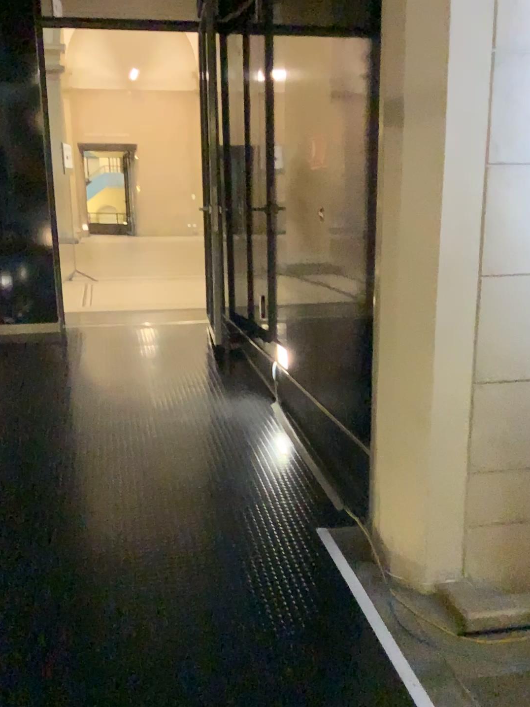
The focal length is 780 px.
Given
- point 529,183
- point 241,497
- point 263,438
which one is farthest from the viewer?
point 263,438

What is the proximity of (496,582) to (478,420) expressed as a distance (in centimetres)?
69

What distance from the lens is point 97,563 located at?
3.04 m

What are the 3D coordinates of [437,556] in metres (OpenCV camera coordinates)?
(0.69, 0.81, 3.10)

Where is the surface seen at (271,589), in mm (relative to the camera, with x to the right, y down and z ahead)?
(22, 870, 2853)

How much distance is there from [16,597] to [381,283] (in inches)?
70.1

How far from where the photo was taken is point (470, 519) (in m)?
3.08

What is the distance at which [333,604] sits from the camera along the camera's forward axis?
2767 millimetres

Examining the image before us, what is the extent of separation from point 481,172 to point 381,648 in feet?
5.48

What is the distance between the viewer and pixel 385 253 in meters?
2.95

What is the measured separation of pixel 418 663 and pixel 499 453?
0.89 m

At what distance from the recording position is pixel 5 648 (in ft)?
8.34

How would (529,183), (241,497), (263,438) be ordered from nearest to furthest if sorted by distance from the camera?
(529,183), (241,497), (263,438)

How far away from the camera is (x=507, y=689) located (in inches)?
97.3

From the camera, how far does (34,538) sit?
3184 millimetres

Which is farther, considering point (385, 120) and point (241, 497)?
point (241, 497)

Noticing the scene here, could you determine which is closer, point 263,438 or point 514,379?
point 514,379

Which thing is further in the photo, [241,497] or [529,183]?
[241,497]

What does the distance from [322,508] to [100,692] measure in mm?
1509

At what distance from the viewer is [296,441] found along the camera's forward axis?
4.38 m

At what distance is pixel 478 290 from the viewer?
9.53 feet

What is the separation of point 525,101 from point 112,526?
92.2 inches

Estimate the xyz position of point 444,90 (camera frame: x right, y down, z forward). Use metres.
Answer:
(0.62, -0.90, 2.73)
